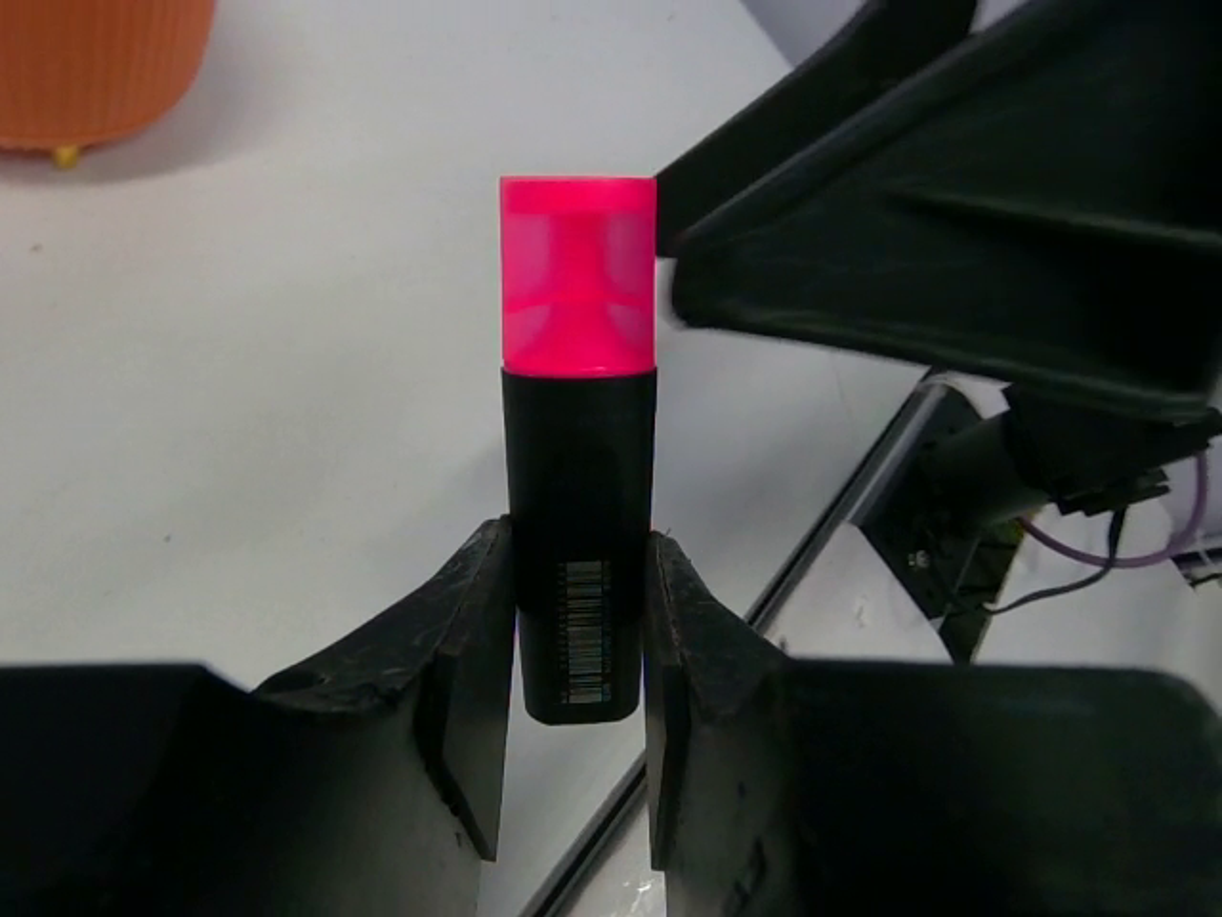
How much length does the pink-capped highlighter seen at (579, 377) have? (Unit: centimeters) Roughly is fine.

Maybe 10 centimeters.

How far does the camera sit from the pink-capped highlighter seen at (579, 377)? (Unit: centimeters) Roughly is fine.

13 centimeters.

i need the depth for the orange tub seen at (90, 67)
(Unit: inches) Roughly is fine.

9 inches.

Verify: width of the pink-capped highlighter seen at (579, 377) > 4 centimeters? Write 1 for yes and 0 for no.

0

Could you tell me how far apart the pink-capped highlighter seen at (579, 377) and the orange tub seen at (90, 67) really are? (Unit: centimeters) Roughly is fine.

Estimated: 22 centimeters.

